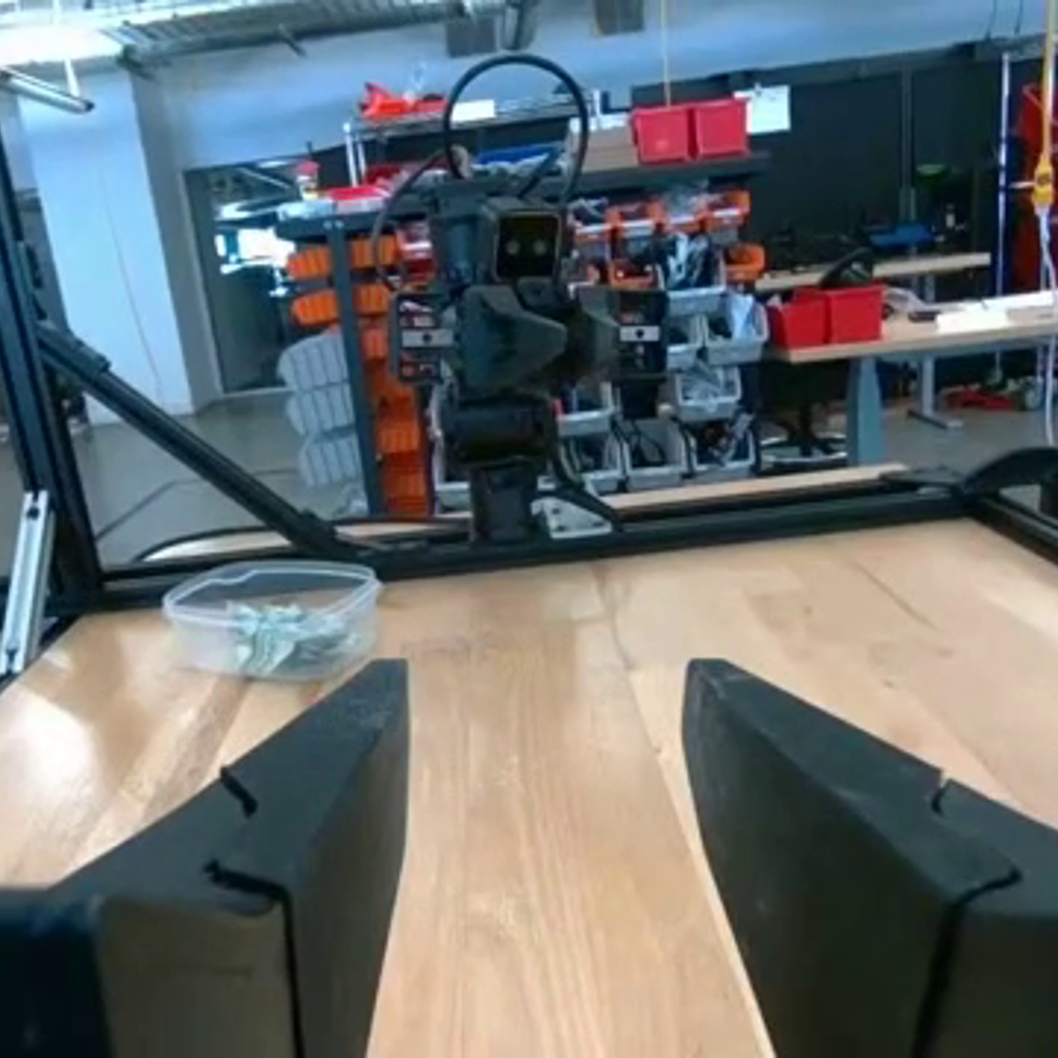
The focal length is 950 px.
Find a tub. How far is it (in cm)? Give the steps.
Location: (268, 615)
Edge pixels: (168, 620), (374, 620)
Size in pixels = 374 - 168 = 206 px
Physical size ≈ 13.3 cm
Depth = focal length * physical size / size in pixels = 950 * 13.3 / 206 = 61.3 cm
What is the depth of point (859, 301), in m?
2.178
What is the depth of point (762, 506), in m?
0.771
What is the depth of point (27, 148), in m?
5.108
